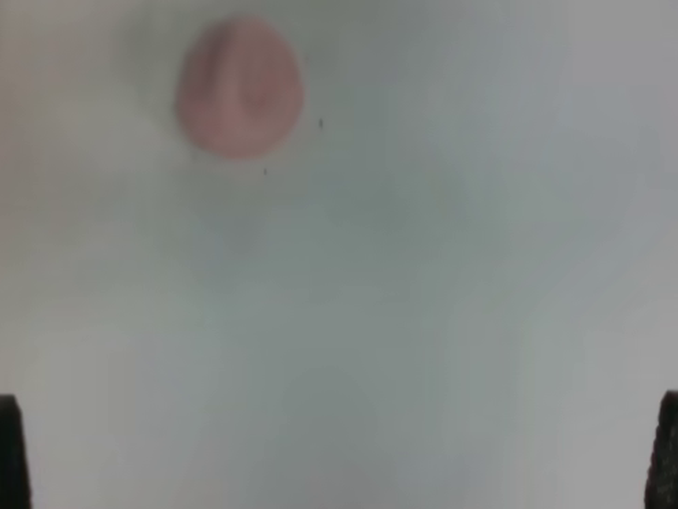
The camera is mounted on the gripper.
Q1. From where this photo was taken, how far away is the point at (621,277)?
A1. About 39.8 cm

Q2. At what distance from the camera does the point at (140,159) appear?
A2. About 41.8 cm

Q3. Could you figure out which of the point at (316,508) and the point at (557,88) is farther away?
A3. The point at (557,88)

